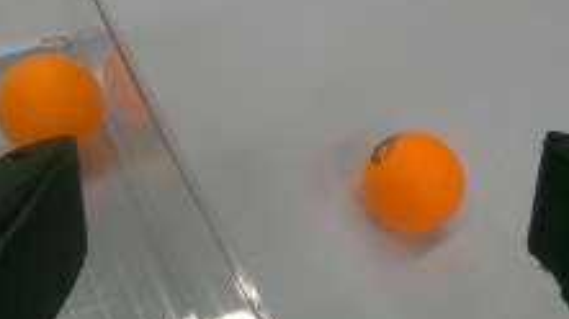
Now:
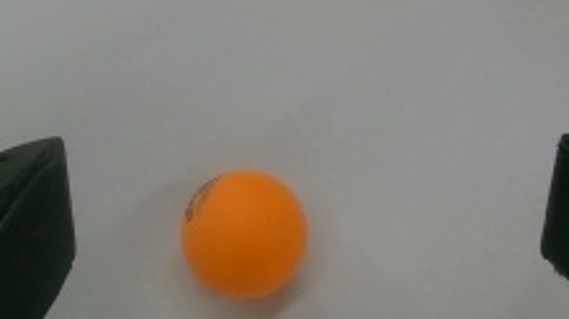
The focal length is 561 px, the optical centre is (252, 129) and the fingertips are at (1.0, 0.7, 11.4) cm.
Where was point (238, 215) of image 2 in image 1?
[415, 167]
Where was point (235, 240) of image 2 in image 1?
[414, 183]
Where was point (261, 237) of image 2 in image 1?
[433, 183]
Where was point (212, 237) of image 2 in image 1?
[396, 179]
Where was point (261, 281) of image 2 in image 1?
[428, 219]
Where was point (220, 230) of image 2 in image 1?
[400, 176]
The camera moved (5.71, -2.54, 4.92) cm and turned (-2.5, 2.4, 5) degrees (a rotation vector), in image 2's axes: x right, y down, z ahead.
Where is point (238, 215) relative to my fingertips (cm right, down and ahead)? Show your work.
Match in image 1: (415, 167)
Lens distortion: small
Without the rotation = (415, 167) rotated by (2.5, -2.4, -5) degrees = (391, 129)
Disparity in x = 391 - 238 = 153 px
Pixels from centre = 391 - 252 = 139 px
Depth = (focal length × move right - pixels from centre × move ahead) / disparity = (561 × 5.71 - 139 × 4.92) / 153 = (3203.31 - 683.88) / 153 = 2519.43 / 153 = 16.5 cm
Right of the camera = (x - centre x) × depth / focal length = (238 - 252) × 16.5 / 561 = -0.4 cm
Down from the camera = (y - centre y) × depth / focal length = (215 - 129) × 16.5 / 561 = 2.5 cm
From the fingertips = (right, down, depth) - fingertips = (-0.4, 2.5, 16.5) - (1.0, 0.7, 11.4) = (-1.4, 1.8, 5.1) cm
Would closing now pinch that exact spot? no
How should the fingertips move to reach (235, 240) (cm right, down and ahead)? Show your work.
Match in image 1: (414, 183)
Lens distortion: small
Without the rotation = (414, 183) rotated by (2.5, -2.4, -5) degrees = (391, 145)
Disparity in x = 391 - 235 = 156 px
Pixels from centre = 391 - 252 = 139 px
Depth = (focal length × move right - pixels from centre × move ahead) / disparity = (561 × 5.71 - 139 × 4.92) / 156 = (3203.31 - 683.88) / 156 = 2519.43 / 156 = 16.2 cm
Right of the camera = (x - centre x) × depth / focal length = (235 - 252) × 16.2 / 561 = -0.5 cm
Down from the camera = (y - centre y) × depth / focal length = (240 - 129) × 16.2 / 561 = 3.2 cm
From the fingertips = (right, down, depth) - fingertips = (-0.5, 3.2, 16.2) - (1.0, 0.7, 11.4) = (-1.5, 2.5, 4.8) cm
Would closing now pinch that exact spot? no
